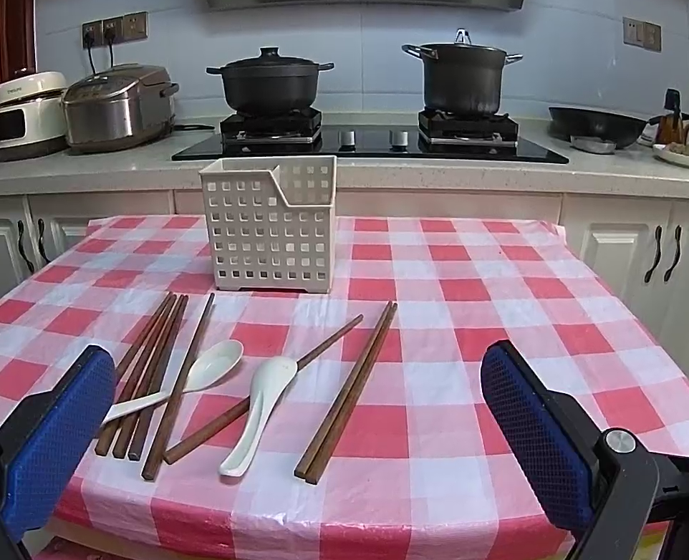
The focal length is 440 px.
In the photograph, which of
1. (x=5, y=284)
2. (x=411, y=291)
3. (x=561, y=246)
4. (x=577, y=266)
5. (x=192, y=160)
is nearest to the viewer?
(x=411, y=291)

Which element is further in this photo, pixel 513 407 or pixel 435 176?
pixel 435 176

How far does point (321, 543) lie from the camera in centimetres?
24.7

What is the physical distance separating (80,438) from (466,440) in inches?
11.25

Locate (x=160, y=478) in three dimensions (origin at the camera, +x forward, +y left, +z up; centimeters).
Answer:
(27.1, 12.5, -14.4)

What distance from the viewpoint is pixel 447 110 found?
3.027 ft

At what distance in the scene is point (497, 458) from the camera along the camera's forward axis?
293 mm

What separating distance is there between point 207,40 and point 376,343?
3.821 feet

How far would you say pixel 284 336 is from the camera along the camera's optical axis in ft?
1.45

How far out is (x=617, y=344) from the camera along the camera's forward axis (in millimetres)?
404

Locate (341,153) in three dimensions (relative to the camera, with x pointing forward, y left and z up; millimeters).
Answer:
(801, 3, 234)

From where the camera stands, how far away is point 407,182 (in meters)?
0.74

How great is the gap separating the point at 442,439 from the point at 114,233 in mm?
658

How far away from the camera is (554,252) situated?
0.63 metres

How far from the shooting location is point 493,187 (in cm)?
73.7

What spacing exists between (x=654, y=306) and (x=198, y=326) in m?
0.98

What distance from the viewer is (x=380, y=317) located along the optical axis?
46.9 cm

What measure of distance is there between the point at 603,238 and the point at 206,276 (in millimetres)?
756

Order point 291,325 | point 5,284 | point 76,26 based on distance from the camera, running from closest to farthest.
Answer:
point 291,325 → point 5,284 → point 76,26

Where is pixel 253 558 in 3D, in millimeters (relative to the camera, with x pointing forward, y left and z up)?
(258, 57, -196)

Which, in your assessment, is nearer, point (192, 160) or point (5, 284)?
point (192, 160)

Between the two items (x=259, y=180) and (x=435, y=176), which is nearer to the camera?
(x=259, y=180)

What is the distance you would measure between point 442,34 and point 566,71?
16.76 inches
